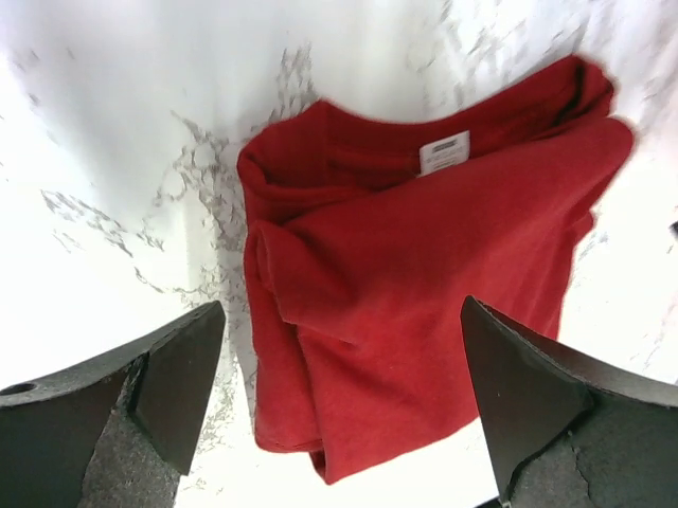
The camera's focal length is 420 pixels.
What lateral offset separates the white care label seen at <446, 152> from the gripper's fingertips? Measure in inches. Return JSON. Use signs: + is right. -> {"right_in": 2.0}
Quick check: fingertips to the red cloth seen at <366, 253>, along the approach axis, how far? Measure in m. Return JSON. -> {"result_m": 0.021}
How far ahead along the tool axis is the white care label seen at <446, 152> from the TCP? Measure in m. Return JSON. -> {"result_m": 0.085}
